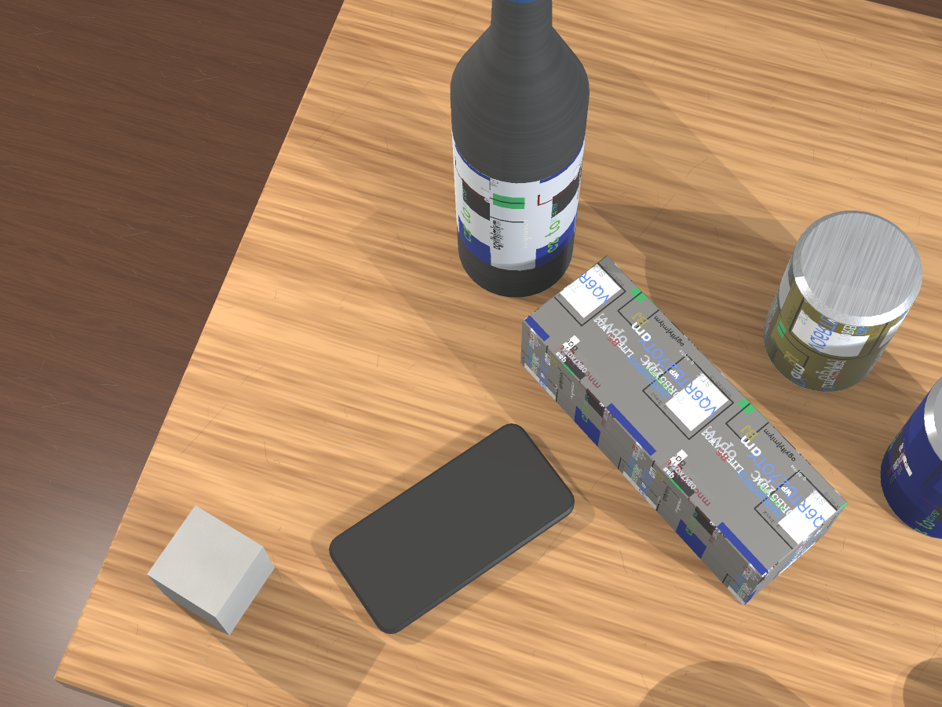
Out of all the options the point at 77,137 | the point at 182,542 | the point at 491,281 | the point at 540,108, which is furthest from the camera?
the point at 77,137

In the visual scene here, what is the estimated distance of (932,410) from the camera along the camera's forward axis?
0.813 meters

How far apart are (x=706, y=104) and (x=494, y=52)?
0.301 metres

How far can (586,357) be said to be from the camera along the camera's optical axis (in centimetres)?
87.4

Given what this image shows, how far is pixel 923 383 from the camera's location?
93.6 centimetres

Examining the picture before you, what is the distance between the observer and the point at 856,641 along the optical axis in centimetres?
87.4

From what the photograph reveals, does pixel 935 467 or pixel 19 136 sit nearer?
pixel 935 467

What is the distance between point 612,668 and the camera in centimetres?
87.0

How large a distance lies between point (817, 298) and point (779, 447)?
0.288 feet

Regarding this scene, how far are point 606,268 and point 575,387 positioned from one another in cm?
7.6

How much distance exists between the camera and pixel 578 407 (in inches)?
35.55

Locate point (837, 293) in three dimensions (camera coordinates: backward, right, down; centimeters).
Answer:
(-84.1, 20.8, -3.4)

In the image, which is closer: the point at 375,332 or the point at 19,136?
the point at 375,332

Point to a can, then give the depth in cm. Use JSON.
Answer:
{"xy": [841, 300], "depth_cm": 83.9}

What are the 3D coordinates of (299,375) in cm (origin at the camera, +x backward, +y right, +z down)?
(-94.5, -10.9, 1.4)

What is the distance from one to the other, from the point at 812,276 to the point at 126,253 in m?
1.017

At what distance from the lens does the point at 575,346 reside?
2.875ft

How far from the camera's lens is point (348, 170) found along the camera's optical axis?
3.290ft

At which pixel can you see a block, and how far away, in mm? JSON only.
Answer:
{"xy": [212, 569], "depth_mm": 847}
